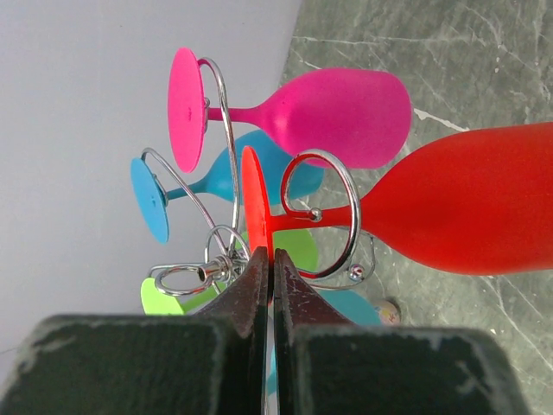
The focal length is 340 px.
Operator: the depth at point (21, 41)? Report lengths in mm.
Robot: approximately 381 mm
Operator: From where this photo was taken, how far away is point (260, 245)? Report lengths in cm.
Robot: approximately 15.5 cm
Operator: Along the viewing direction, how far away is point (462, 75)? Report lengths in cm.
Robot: approximately 39.2 cm
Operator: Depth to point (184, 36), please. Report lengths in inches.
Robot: approximately 19.2 in
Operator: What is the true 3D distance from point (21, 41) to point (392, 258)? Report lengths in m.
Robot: approximately 0.543 m
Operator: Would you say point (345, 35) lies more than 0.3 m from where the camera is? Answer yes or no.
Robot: yes
